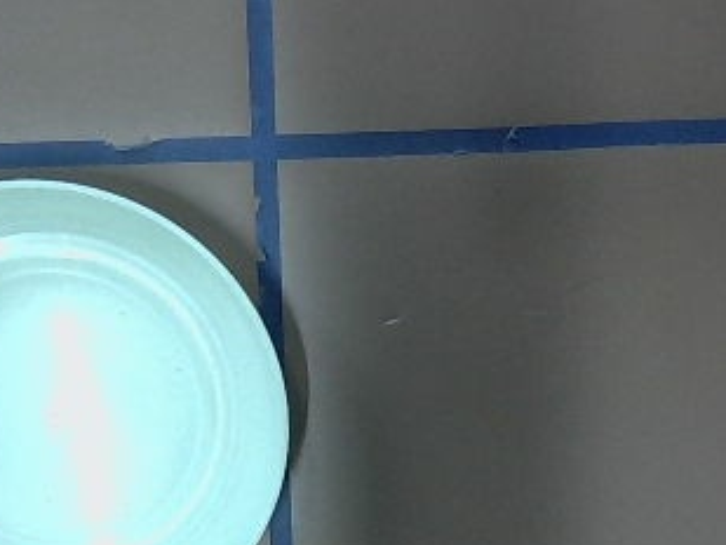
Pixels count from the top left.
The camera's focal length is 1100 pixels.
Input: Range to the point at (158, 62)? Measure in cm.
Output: 43.3 cm.
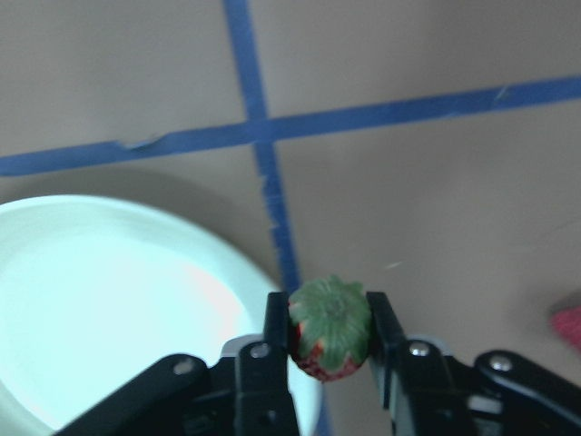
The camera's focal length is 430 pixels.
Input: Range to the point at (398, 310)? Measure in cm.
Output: 20.9 cm.
